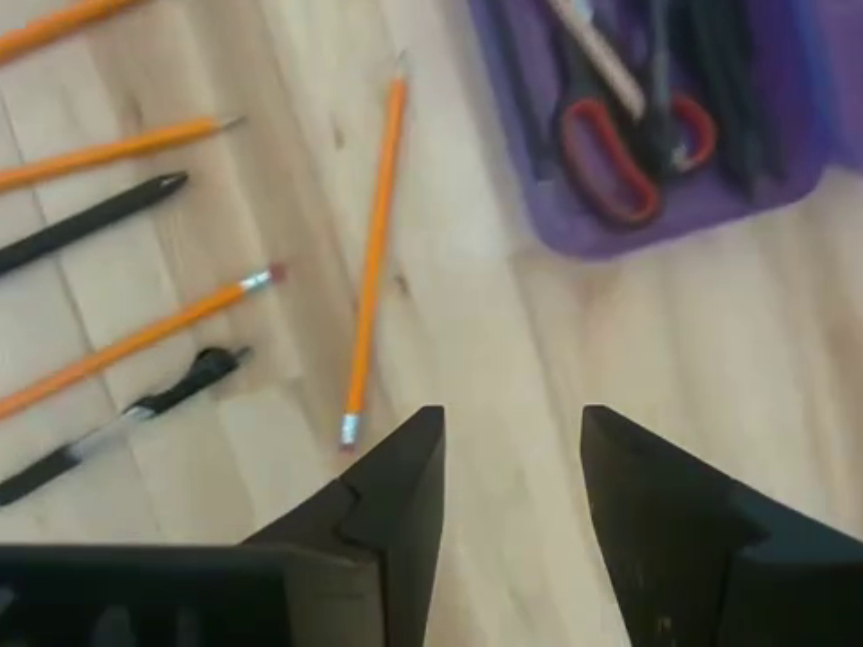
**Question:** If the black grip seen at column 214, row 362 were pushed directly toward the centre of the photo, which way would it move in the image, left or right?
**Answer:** Right

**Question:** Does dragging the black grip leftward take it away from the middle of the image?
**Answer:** Yes

